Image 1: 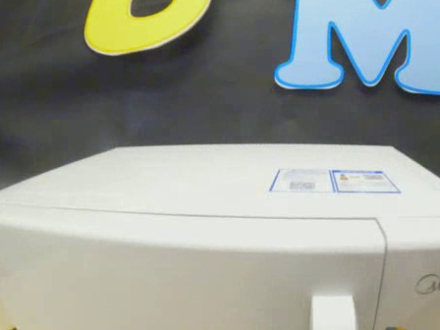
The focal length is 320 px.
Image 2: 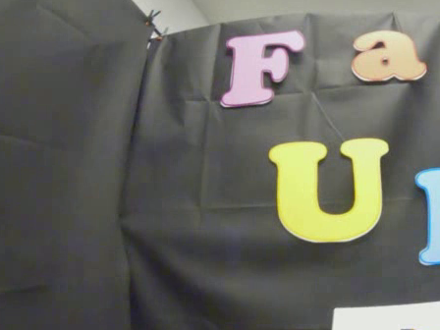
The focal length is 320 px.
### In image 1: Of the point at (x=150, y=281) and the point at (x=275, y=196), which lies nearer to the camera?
point at (x=150, y=281)

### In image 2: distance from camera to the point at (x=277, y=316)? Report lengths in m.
0.782

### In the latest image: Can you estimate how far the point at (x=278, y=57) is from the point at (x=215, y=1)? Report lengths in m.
1.849

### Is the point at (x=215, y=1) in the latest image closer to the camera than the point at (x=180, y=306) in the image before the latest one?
No

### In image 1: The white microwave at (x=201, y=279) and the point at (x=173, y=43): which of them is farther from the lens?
point at (x=173, y=43)

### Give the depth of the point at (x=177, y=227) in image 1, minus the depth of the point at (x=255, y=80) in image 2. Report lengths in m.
-0.919

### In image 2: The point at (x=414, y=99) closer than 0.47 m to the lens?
No

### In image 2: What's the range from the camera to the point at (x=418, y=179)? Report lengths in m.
0.775

